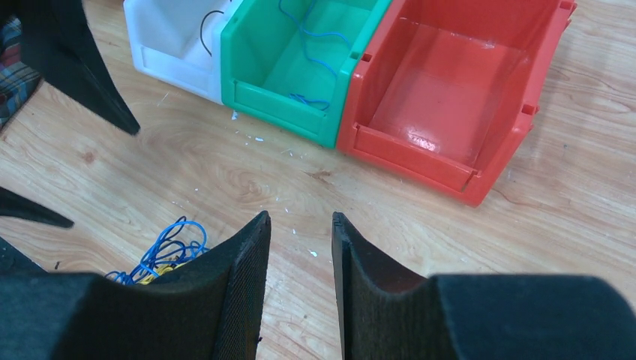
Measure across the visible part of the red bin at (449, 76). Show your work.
Physical span ~ 12.2 cm
Edge pixels: (371, 40), (538, 109)
Span in the image = sqrt((538 - 371)**2 + (109 - 40)**2) = 181 px
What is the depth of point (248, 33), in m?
0.29
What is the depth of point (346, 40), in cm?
32.9
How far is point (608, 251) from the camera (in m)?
0.24
